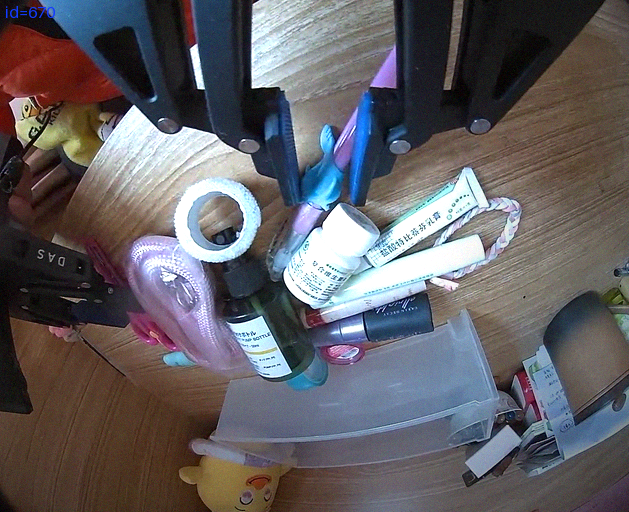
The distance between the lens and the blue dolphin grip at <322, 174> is 10.5 cm.
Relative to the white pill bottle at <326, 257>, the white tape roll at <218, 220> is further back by 2.4 cm.
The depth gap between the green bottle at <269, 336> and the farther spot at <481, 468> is 5.9 cm.
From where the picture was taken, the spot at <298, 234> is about 12.8 cm away.
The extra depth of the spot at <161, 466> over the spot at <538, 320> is 8.6 cm.
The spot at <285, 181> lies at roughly 9.3 cm from the camera.
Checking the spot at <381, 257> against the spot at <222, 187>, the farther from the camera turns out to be the spot at <381, 257>.
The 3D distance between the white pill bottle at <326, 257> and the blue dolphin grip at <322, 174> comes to 3.8 cm.
